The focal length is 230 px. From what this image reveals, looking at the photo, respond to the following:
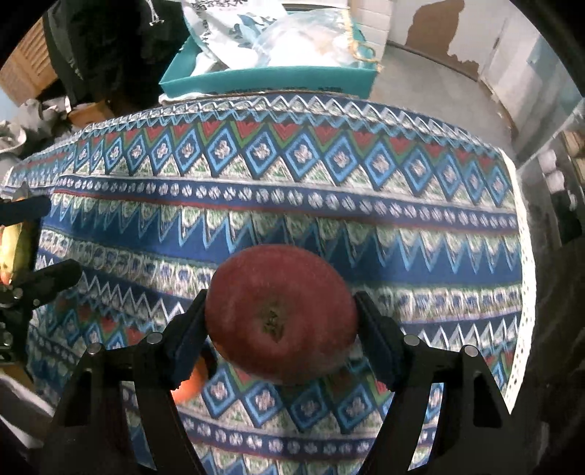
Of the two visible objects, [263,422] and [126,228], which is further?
[126,228]

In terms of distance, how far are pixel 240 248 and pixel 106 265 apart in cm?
14.3

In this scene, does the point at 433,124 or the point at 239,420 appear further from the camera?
the point at 433,124

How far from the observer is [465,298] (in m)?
0.14

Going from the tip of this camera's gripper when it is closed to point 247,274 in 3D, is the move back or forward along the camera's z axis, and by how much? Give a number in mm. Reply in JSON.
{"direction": "back", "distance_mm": 44}

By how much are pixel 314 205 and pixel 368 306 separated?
10.8 cm

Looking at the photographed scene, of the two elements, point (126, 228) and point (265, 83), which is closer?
point (126, 228)

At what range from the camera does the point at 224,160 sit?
0.19 m

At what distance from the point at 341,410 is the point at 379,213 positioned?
16.3 centimetres

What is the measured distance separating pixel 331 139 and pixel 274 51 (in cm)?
23.8

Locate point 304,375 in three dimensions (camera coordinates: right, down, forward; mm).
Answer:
(8, 54, 76)

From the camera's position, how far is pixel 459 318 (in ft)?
0.45

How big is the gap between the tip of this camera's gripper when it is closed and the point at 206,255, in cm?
8.3

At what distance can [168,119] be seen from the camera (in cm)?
19.8

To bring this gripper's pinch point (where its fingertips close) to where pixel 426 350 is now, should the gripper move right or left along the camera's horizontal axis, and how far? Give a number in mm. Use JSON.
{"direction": "right", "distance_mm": 51}

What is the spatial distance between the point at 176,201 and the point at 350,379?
8.31 inches

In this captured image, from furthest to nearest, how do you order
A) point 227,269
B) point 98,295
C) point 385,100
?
point 385,100 → point 98,295 → point 227,269

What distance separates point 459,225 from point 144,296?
0.955 feet

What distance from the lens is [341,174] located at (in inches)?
7.26

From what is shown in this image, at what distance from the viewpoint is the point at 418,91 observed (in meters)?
0.73

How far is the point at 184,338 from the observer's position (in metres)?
0.07

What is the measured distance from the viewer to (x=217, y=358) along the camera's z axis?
15.2 centimetres

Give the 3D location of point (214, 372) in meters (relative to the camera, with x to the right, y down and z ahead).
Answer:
(-0.053, 0.106, 0.148)

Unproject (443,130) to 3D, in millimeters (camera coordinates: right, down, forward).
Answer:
(166, -110, 171)

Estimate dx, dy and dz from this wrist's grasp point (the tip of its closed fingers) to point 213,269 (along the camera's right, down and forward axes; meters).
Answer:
(-0.057, -0.010, 0.045)

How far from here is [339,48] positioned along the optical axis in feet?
0.82

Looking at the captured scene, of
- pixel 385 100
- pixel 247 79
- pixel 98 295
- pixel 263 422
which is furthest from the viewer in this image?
pixel 385 100
